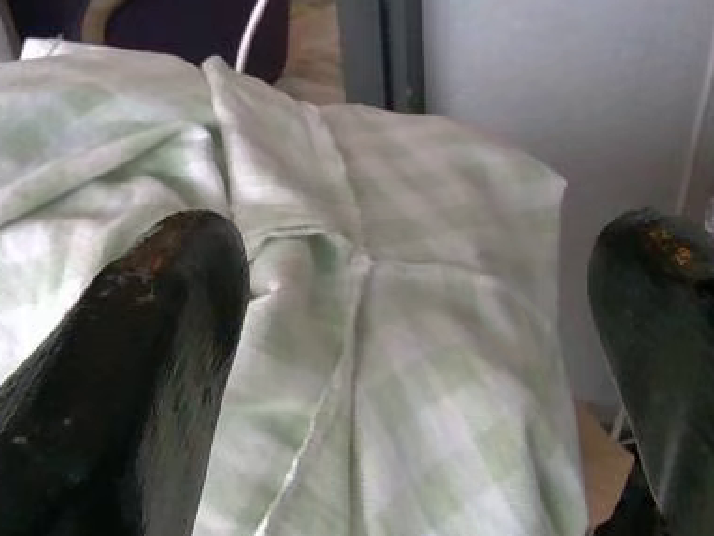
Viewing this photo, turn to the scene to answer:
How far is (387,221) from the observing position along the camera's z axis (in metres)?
0.27

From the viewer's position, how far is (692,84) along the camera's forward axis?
2.471 ft

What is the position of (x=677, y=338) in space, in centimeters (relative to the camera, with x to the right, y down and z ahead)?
(3.3, 0.7, 8.0)

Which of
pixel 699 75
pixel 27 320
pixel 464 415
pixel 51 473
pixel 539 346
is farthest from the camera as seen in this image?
pixel 699 75

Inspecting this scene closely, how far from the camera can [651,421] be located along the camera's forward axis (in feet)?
0.29

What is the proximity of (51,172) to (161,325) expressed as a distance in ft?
0.56

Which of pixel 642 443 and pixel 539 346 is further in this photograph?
pixel 539 346

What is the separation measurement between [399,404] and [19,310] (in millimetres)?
106

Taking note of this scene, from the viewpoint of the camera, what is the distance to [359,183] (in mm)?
282

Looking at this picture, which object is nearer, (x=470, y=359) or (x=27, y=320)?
(x=27, y=320)

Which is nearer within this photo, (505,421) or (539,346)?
(505,421)

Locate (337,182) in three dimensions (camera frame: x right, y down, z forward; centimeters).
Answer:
(-0.7, -3.1, 27.3)

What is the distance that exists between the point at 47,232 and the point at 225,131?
0.263 ft

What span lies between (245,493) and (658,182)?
749 mm

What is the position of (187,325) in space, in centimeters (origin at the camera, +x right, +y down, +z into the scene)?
(-1.7, 0.6, 7.9)

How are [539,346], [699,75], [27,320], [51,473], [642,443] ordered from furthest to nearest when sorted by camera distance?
[699,75] → [539,346] → [27,320] → [642,443] → [51,473]

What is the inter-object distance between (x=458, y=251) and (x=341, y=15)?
0.57 meters

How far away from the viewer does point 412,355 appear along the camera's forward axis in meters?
0.24

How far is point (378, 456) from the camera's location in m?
0.22

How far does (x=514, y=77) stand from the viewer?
0.81m

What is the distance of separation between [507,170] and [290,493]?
0.18m

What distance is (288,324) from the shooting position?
8.36 inches

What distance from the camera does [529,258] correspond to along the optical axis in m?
0.31
